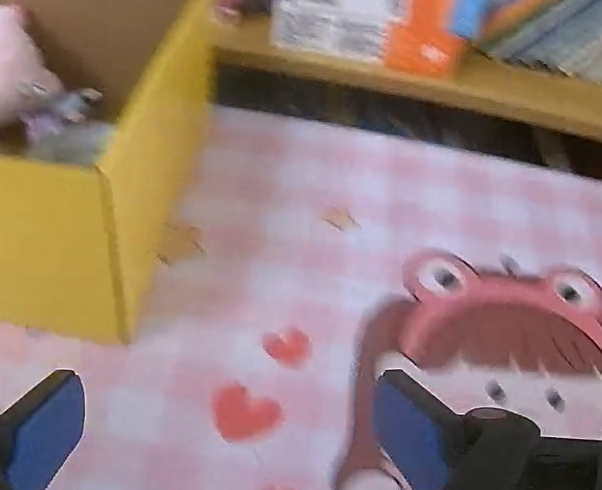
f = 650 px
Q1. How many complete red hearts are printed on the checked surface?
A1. Two hearts.

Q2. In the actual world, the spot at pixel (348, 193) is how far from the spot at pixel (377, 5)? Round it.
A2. 0.15 meters

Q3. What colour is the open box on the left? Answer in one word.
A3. Yellow

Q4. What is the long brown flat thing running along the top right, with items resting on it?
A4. It is a wooden shelf.

